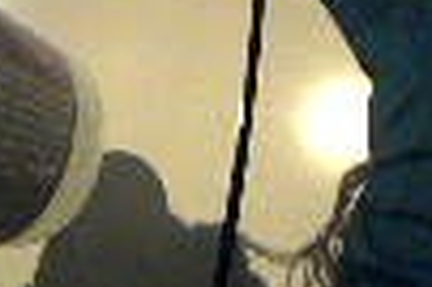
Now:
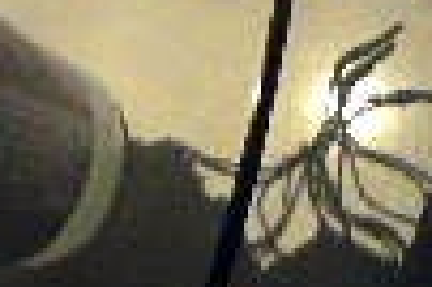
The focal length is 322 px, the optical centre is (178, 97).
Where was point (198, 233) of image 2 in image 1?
[204, 261]
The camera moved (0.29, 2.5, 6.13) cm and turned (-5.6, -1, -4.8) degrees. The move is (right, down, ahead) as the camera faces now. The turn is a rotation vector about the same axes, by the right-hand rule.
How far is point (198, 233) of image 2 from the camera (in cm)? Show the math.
Match in image 1: (204, 261)
Lens distortion: too large to triangulate
Estimated depth ≈ 9.9 cm
